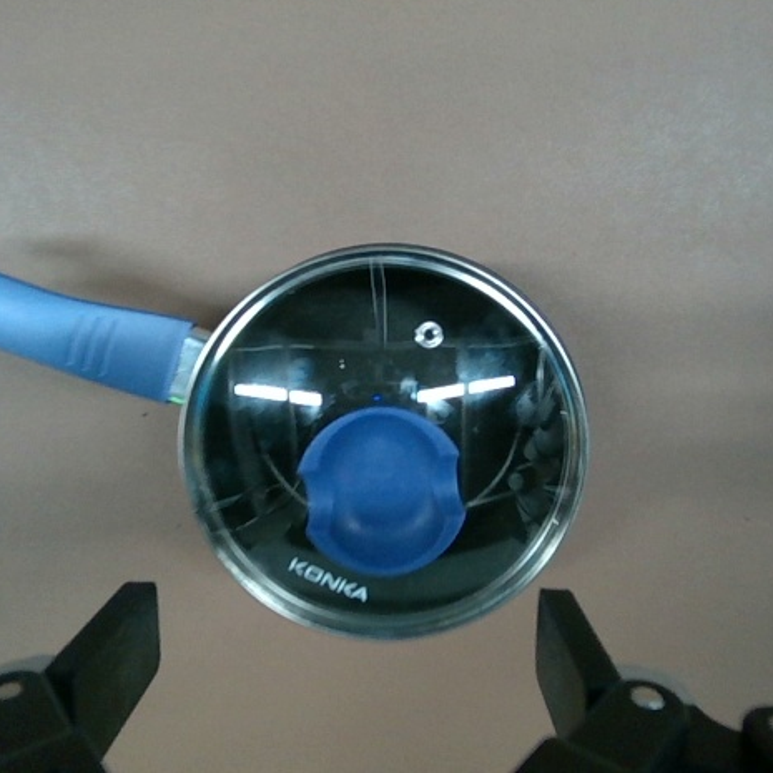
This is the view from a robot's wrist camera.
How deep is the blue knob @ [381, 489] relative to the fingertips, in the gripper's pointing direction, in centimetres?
7.0 centimetres.
